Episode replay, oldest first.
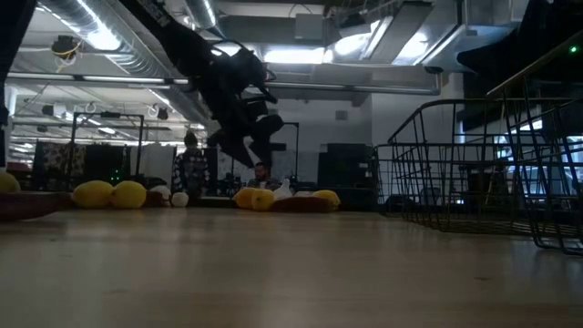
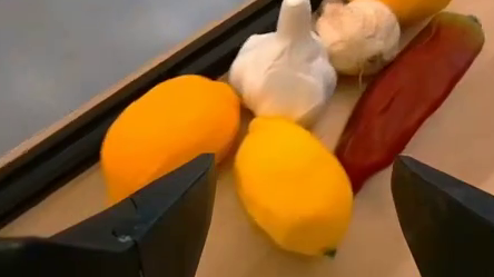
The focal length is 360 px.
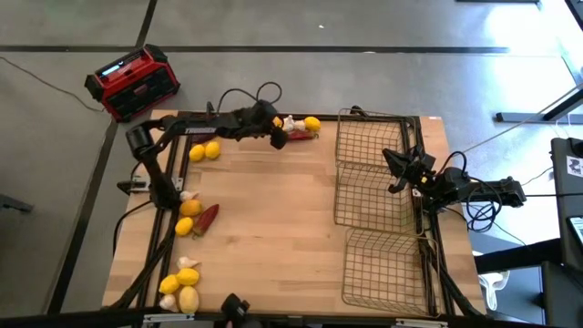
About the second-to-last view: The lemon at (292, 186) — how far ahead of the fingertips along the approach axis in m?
0.036
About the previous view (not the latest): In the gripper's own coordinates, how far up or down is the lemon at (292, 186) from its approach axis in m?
down: 0.028
